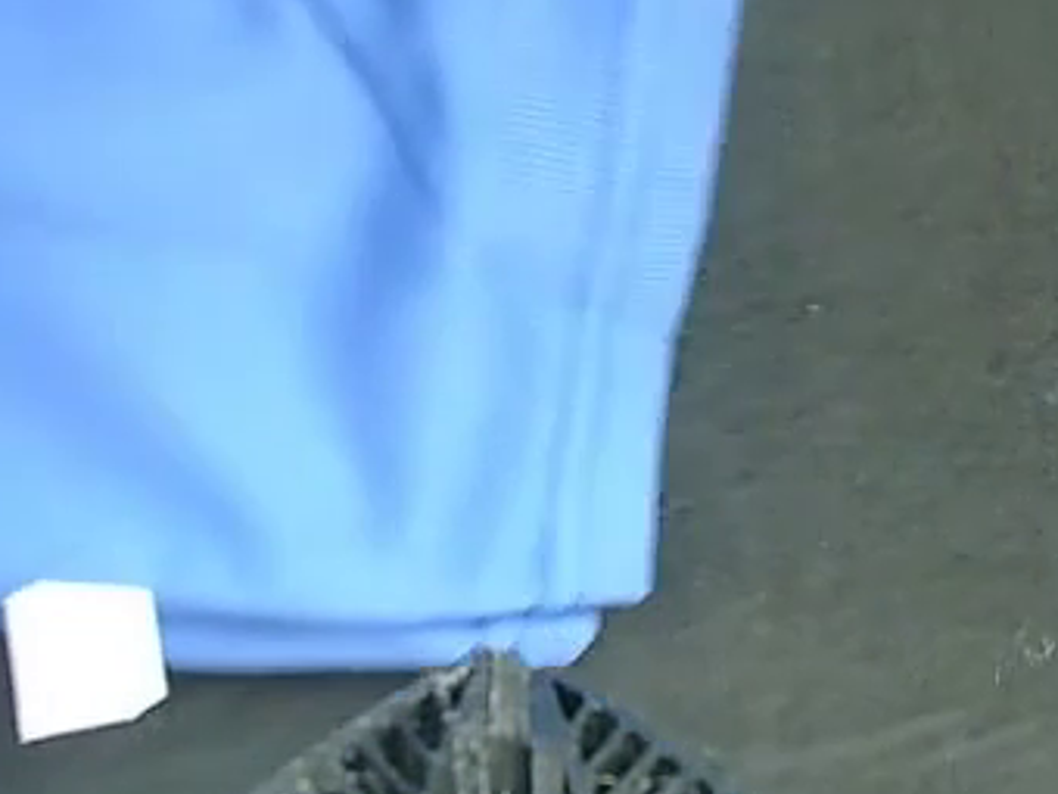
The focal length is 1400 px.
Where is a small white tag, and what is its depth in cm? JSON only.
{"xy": [82, 658], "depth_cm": 18.7}
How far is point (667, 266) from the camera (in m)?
0.21
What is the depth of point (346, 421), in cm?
20.0
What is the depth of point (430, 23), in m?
0.20
